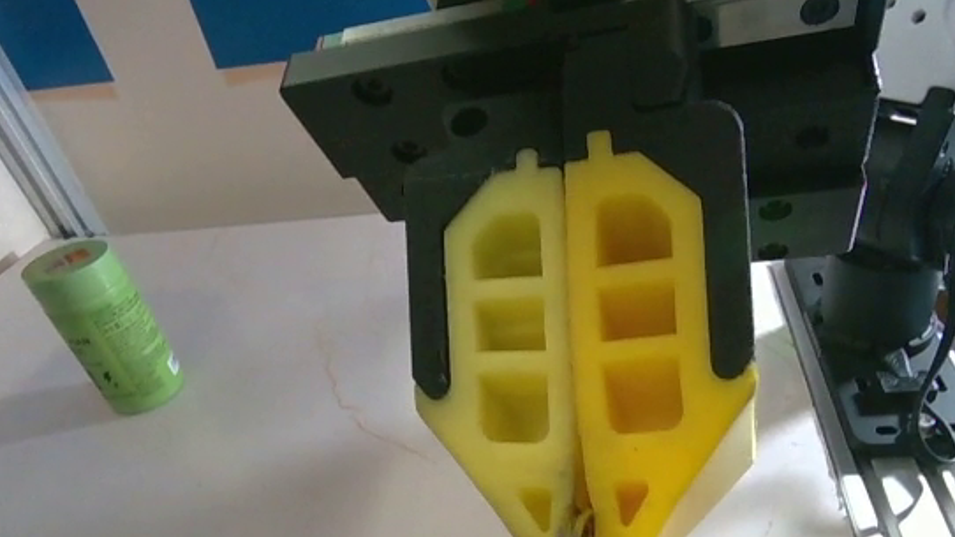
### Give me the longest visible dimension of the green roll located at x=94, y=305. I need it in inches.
4.5 inches

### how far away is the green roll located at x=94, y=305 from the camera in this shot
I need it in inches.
16.2 inches

